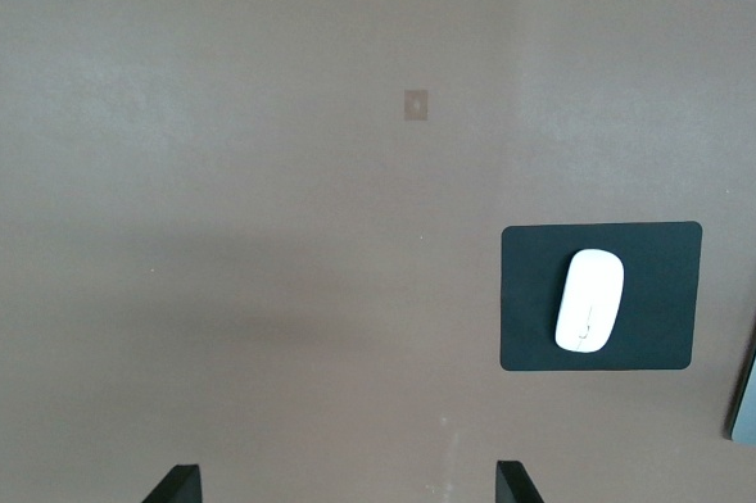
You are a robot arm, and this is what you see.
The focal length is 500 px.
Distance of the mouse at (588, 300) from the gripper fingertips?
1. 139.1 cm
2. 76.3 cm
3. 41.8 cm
3

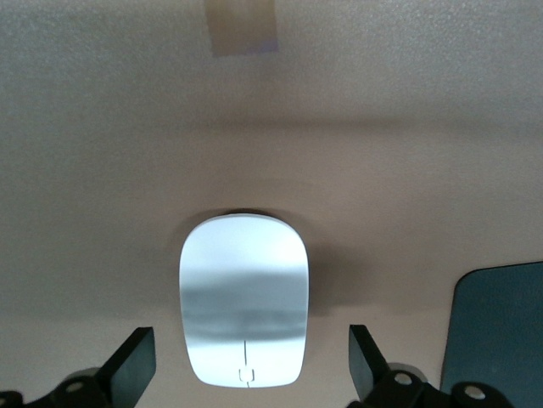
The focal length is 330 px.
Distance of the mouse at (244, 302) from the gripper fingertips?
1.8 cm.

